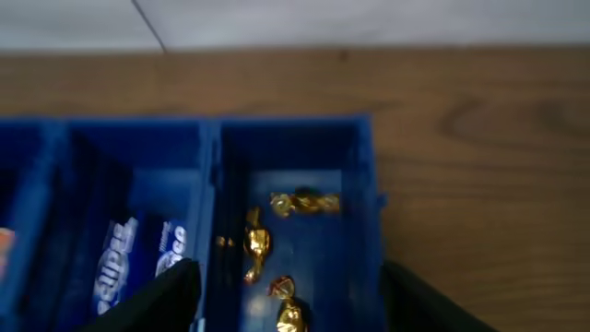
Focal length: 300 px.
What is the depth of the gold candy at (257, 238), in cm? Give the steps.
True size ≈ 5.6 cm
Endpoints: (257, 207), (257, 280)
Apparent size = 280 − 207 = 73 px
Depth = focal length × true size / apparent size = 300 × 5.6 / 73 = 23.0 cm
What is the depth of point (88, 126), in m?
0.193
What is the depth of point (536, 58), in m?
0.285
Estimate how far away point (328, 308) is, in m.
0.220
